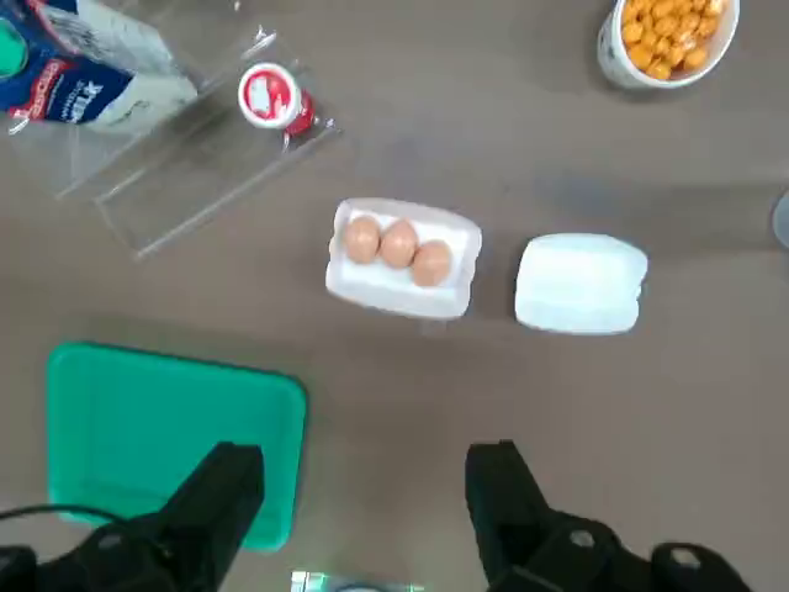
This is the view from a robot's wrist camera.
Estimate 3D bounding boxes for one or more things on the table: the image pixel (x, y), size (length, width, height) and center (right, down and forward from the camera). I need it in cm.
white egg tray: [376, 285]; [17.4, 13.0, 2.5]; [1.0, -4.5, 57.7] cm
white plastic container: [572, 284]; [14.8, 12.1, 1.5]; [22.6, -1.4, 58.3] cm

